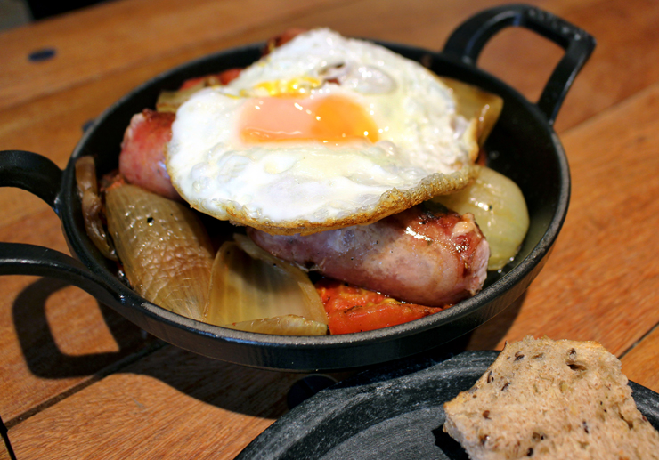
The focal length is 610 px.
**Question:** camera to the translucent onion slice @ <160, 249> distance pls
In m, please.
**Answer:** roughly 0.202 metres

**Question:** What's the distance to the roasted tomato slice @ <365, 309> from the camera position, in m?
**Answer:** roughly 0.194 metres

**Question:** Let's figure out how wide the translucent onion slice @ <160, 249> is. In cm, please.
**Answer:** roughly 3.0 centimetres

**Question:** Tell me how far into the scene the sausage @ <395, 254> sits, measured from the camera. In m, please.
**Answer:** roughly 0.199 metres

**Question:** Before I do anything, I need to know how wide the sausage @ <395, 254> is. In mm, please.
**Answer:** roughly 28 millimetres

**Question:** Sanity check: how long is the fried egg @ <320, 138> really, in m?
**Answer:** roughly 0.110 metres

